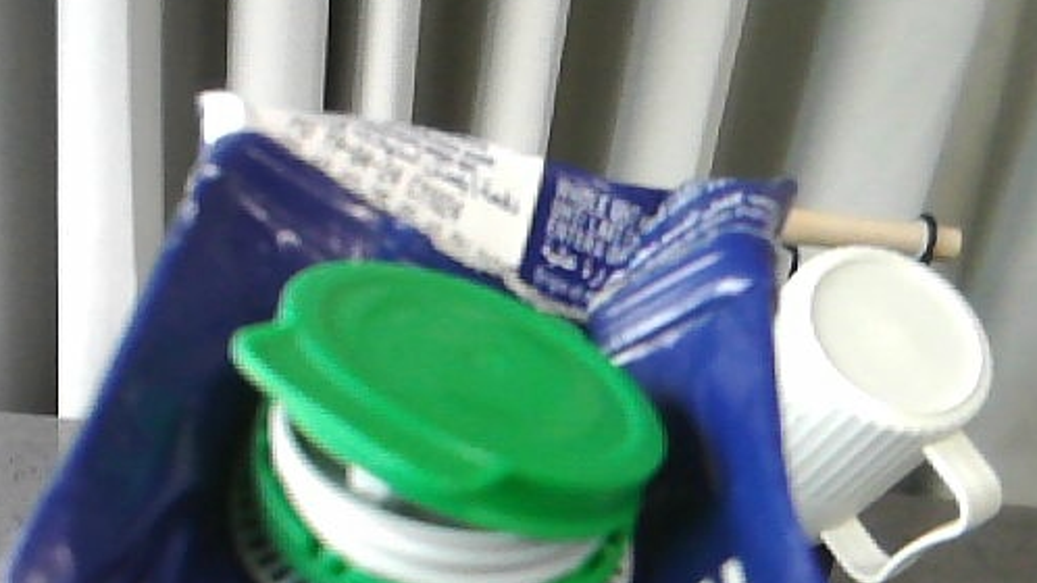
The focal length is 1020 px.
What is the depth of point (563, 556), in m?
0.072
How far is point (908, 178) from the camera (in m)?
0.525
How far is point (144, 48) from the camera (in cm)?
49.8
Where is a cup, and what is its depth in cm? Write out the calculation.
Location: (881, 348)
Endpoints: (873, 249), (901, 571)
Size in pixels = √((901 − 873)² + (571 − 249)²) = 323 px
True size ≈ 11.5 cm
Distance = focal length × true size / size in pixels = 1020 × 11.5 / 323 = 36.3 cm
